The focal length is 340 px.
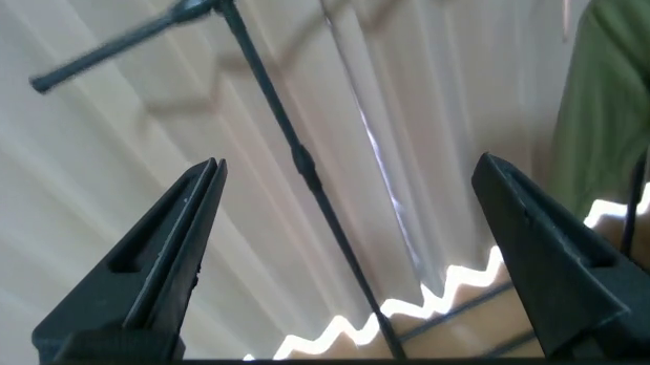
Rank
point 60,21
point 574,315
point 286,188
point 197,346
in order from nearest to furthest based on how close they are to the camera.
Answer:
point 574,315 → point 60,21 → point 286,188 → point 197,346

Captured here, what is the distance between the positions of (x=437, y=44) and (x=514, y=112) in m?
0.309

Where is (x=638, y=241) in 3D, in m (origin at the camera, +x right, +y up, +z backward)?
(0.981, -0.186, -1.061)

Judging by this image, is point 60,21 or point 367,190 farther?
point 367,190

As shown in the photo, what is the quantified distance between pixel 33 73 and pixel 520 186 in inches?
30.62

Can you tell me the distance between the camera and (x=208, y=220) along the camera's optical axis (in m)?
0.178

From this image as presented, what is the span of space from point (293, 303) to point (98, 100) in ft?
2.525

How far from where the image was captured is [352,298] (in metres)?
1.124

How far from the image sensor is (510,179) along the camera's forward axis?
0.549ft

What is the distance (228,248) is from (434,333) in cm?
73.4

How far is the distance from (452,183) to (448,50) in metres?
0.373

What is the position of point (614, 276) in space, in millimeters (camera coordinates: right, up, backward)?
(100, -33, -117)

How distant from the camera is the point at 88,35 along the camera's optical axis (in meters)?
0.590

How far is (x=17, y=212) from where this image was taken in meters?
0.720

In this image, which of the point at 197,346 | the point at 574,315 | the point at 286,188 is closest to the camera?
the point at 574,315

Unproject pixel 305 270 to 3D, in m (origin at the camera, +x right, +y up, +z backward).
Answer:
(-0.059, -0.257, -1.000)

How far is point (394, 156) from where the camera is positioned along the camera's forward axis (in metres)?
0.864

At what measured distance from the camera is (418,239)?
102.7 centimetres

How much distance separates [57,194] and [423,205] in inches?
35.01

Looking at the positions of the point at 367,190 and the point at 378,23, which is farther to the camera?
the point at 367,190

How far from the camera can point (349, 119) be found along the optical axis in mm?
803

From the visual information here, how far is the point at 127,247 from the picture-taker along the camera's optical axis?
136 mm

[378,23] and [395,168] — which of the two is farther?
[395,168]
